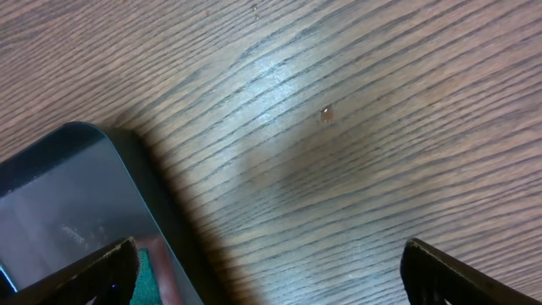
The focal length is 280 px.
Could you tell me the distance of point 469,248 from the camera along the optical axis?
194mm

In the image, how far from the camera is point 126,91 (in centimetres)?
20.4

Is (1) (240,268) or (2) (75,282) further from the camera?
(1) (240,268)

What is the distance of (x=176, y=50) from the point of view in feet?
0.640

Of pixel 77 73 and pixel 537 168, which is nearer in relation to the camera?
pixel 537 168

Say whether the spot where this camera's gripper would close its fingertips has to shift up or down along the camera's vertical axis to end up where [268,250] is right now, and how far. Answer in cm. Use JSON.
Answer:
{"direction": "down", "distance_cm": 4.1}

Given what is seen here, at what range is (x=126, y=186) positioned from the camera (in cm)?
21.3

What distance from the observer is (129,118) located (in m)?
0.207

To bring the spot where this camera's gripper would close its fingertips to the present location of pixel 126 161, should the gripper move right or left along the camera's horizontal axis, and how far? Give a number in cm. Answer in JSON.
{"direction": "left", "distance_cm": 8.8}

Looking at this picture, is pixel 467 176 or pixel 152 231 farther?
pixel 152 231

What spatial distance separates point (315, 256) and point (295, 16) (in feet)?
0.566

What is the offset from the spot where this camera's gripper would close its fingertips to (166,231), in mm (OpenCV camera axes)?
(-67, 18, 86)

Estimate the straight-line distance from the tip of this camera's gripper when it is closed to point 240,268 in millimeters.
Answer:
136

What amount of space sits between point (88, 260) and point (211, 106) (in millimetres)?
141

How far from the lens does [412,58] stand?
0.180 meters

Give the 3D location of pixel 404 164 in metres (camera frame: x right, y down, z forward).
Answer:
(0.094, 0.009, 0.190)

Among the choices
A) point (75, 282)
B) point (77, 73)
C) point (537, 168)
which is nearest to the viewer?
point (75, 282)

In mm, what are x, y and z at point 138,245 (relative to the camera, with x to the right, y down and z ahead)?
(-105, 76, 220)

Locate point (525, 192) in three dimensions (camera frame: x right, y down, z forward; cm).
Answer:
(17.4, 2.8, 18.5)

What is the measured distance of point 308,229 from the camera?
8.08 inches

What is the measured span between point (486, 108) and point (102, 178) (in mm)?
280

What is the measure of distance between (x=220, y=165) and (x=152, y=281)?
110 millimetres

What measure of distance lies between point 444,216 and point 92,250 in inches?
10.78

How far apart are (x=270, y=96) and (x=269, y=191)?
2.71 inches

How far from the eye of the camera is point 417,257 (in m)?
0.085

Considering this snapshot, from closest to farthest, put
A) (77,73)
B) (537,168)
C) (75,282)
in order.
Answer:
(75,282), (537,168), (77,73)

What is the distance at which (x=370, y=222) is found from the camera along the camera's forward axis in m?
0.199
